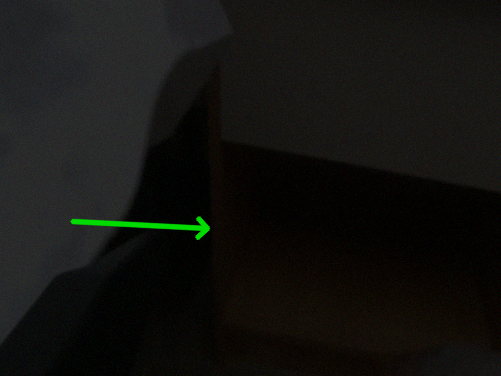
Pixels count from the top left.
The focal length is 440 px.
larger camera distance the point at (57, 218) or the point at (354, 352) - The point at (354, 352).
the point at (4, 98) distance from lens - 12.6 cm.
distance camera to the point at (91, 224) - 13.0 cm.
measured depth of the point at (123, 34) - 13.9 cm.
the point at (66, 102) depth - 13.4 cm.
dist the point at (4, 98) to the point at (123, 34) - 3.5 cm.
